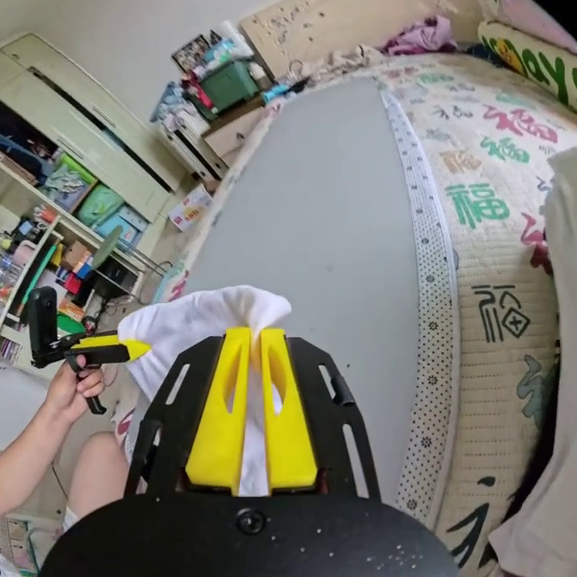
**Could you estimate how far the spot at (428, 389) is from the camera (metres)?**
About 0.224 metres

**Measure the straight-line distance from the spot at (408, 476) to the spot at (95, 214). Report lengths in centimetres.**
About 262.8 centimetres

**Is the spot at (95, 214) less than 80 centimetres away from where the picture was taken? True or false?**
False

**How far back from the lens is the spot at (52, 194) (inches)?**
About 54.0 inches

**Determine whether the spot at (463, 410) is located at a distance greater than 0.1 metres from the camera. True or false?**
True

